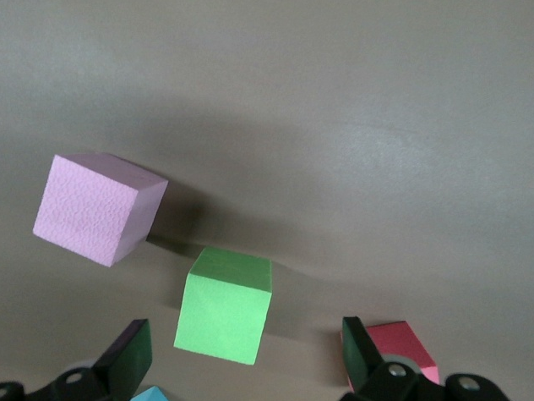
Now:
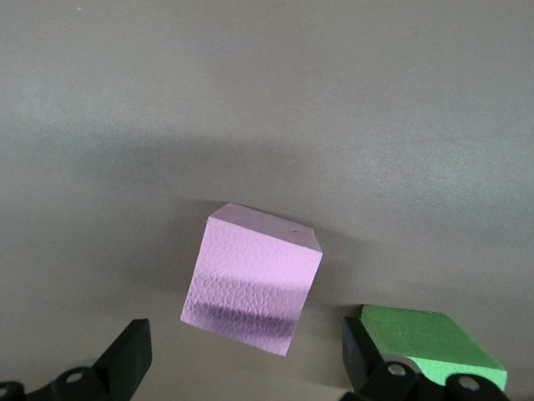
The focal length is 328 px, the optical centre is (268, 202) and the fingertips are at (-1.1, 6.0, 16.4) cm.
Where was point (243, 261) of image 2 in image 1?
[80, 191]
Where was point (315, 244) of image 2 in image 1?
[145, 186]
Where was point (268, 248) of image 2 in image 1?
[98, 183]
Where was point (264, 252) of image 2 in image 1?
[94, 186]
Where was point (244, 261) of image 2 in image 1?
[80, 191]
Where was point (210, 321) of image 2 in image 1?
[54, 236]
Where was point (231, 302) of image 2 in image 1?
[70, 222]
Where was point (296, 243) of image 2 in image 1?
[121, 182]
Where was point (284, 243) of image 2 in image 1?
[109, 180]
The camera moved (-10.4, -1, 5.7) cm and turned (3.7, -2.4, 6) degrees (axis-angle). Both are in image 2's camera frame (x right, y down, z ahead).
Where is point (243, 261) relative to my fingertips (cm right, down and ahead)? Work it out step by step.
Match in image 1: (80, 191)
Lens distortion: small
With the camera's turn undone = (80, 191) rotated by (-3.7, 2.4, -6) degrees = (98, 231)
Disparity in x = 98 - 243 = -145 px
Pixels from centre = 98 - 268 = -170 px
Depth = (focal length · move right - pixels from centre · move ahead) / disparity = (328 · (-10.4) - (-170) · 5.7) / (-145) = (-3411.2 - (-969)) / (-145) = -2442.2 / (-145) = 16.8 cm
Right of the camera = (x - centre x) · depth / focal length = (243 - 268) · 16.8 / 328 = -1.3 cm
Down from the camera = (y - centre y) · depth / focal length = (261 - 202) · 16.8 / 328 = 3.0 cm
From the fingertips = (right, down, depth) - fingertips = (-1.3, 3.0, 16.8) - (-1.1, 6.0, 16.4) = (-0.2, -3.0, 0.4) cm
Between the fingers? no
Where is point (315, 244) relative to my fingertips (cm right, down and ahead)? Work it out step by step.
Match in image 1: (145, 186)
Lens distortion: small
With the camera's turn undone = (145, 186) rotated by (-3.7, 2.4, -6) degrees = (161, 219)
Disparity in x = 161 - 315 = -154 px
Pixels from centre = 161 - 268 = -107 px
Depth = (focal length · move right - pixels from centre · move ahead) / disparity = (328 · (-10.4) - (-107) · 5.7) / (-154) = (-3411.2 - (-609.9)) / (-154) = -2801.3 / (-154) = 18.2 cm
Right of the camera = (x - centre x) · depth / focal length = (315 - 268) · 18.2 / 328 = 2.6 cm
Down from the camera = (y - centre y) · depth / focal length = (244 - 202) · 18.2 / 328 = 2.3 cm
From the fingertips = (right, down, depth) - fingertips = (2.6, 2.3, 18.2) - (-1.1, 6.0, 16.4) = (3.7, -3.7, 1.8) cm
Between the fingers? no
